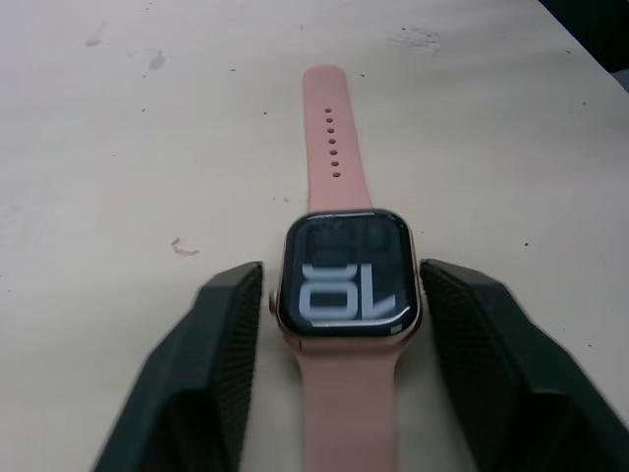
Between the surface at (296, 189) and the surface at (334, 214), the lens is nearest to the surface at (334, 214).
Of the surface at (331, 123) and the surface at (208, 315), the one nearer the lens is the surface at (208, 315).
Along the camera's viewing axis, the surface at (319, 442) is 8.1 cm out.
